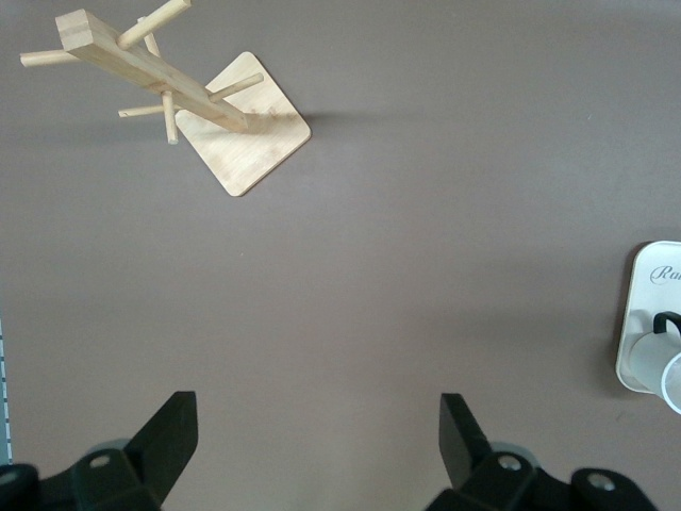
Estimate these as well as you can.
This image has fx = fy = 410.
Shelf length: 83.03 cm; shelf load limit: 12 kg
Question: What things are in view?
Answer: A wooden mug rack, a white mug with a dark handle on a white tray, part of a blue-edged item, and two black gripper fingers are on or above a grey surface.

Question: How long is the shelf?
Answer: The shelf is 83.03 cm long.

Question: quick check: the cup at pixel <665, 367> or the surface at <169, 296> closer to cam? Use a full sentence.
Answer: Between the cup at pixel <665, 367> and the surface at <169, 296>, the lens is nearest to the cup at pixel <665, 367>.

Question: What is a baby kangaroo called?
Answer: A joey

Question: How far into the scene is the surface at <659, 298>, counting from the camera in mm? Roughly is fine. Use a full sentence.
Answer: From where the picture was taken, the surface at <659, 298> is about 583 mm away.

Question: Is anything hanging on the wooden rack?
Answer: No, the rack's pegs are all empty.

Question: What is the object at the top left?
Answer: A wooden mug rack

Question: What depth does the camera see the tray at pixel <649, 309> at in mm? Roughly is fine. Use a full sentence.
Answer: Relative to the camera, the tray at pixel <649, 309> sits at a depth of 585 mm.

